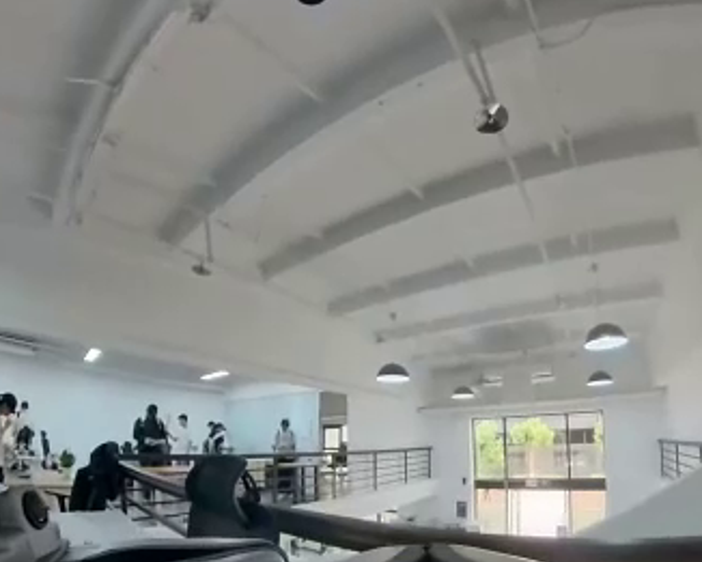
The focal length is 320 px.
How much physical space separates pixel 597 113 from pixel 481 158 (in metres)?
1.088

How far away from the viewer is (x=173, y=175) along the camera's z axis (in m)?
3.157

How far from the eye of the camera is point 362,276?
478.9cm

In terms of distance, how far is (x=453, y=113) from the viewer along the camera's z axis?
257.0 cm

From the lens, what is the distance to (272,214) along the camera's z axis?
380.3 cm

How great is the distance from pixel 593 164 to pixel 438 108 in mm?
1415

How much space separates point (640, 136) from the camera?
2.231 meters

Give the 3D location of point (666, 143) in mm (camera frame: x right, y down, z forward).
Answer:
(2565, -1444, 2081)

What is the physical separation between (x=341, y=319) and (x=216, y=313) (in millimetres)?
2042

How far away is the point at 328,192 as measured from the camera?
11.551 feet

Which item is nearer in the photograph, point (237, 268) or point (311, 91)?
point (311, 91)

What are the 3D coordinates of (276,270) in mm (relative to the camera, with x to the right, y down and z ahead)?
(-1001, -161, 4597)

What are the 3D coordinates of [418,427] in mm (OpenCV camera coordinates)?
(1188, 2654, 5453)

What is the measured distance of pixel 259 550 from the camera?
0.345 feet

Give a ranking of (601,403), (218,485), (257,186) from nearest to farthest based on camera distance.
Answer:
1. (218,485)
2. (257,186)
3. (601,403)

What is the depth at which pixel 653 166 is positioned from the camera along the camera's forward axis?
2321 mm

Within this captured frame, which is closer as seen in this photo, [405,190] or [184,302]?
[405,190]

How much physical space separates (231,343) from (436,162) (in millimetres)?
3270

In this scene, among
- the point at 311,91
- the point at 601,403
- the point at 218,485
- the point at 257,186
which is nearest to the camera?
the point at 218,485

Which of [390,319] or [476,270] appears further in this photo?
[390,319]

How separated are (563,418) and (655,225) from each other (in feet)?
10.547

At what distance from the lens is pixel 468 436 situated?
483.9 cm

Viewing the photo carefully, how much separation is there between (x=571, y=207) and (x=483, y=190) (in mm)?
1038
